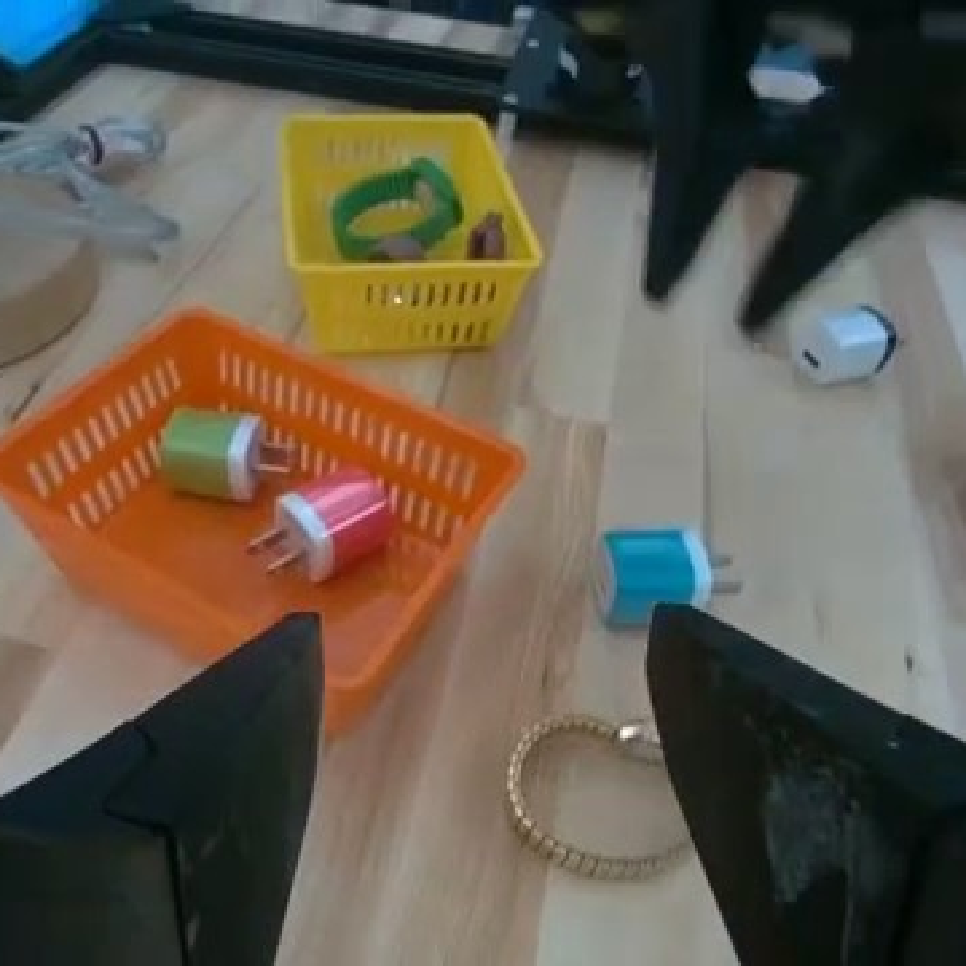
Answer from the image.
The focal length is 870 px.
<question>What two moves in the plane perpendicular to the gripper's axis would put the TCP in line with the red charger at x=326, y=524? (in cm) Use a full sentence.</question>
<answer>In the gripper's frame, pointing the fingers straight at the red charger at x=326, y=524 calls for a shift of 4.3 centimeters left and 6.1 centimeters down.</answer>
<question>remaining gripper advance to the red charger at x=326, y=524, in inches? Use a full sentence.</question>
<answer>Only counting the approach direction, the red charger at x=326, y=524 is forward of the fingertip plane by 7.5 inches.</answer>
